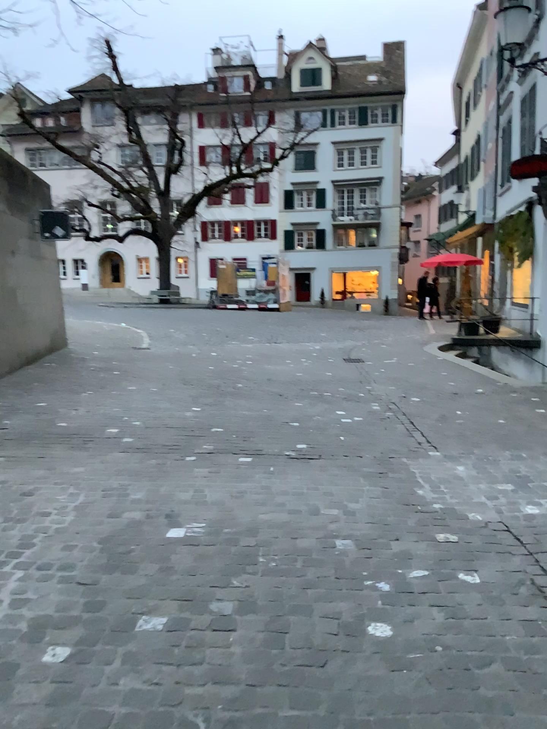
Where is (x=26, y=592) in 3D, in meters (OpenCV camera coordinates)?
(-1.05, 1.00, 2.56)

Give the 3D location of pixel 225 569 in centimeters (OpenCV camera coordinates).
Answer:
(-22, 99, 281)

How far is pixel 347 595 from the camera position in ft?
8.55

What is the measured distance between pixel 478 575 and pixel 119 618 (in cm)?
162

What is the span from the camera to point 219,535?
10.5 ft

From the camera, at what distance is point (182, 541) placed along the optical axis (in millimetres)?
3105

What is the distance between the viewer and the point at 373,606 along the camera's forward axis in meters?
2.52

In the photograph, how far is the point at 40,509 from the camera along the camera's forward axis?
351 cm

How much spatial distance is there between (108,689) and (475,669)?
4.11ft

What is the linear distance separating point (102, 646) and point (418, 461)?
297 cm

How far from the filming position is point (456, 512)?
141 inches

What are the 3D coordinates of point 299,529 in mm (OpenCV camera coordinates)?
(146, 944, 3289)

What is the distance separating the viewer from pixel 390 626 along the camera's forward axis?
2369mm

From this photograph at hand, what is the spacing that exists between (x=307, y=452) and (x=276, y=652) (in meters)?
2.63

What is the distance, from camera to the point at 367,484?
407 centimetres

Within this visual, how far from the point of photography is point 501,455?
471 centimetres
